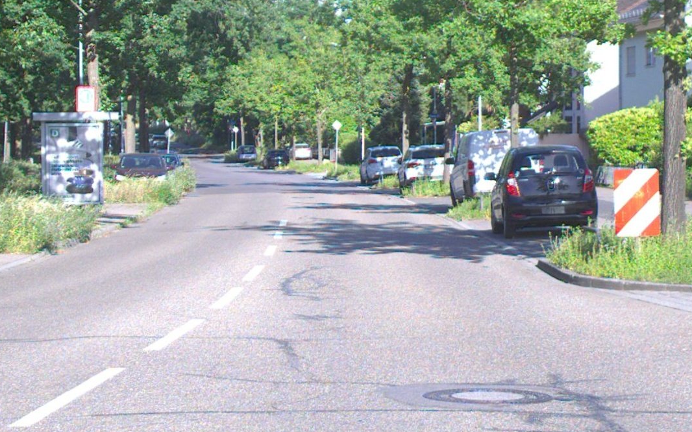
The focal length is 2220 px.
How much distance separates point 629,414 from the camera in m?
12.7

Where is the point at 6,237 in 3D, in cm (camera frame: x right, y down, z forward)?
(-514, 33, 3364)

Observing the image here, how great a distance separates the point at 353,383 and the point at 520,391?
109cm

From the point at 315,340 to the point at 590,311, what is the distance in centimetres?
390

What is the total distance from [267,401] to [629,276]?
38.0ft

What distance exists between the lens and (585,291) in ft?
77.7

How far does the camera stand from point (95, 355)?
634 inches

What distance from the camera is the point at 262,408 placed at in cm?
1290

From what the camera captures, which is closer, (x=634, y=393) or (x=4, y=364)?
(x=634, y=393)

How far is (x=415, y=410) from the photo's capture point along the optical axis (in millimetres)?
13043

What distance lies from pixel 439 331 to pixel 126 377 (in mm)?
4479

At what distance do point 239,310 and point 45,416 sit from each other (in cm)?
792

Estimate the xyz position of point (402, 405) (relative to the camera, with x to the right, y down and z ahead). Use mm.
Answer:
(328, 1105, 13053)

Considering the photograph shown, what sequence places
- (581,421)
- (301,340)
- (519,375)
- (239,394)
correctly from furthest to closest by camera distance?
1. (301,340)
2. (519,375)
3. (239,394)
4. (581,421)

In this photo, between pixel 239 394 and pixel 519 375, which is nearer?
pixel 239 394

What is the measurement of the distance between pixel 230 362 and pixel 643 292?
883 cm

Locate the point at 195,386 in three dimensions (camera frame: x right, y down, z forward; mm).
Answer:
(-950, 1076, 14098)

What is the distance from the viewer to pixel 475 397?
13.4m

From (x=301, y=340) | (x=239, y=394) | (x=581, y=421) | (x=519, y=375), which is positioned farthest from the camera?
(x=301, y=340)

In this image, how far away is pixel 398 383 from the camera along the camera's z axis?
14204mm

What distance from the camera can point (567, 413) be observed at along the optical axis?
42.1ft

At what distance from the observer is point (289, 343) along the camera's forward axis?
17.1 m
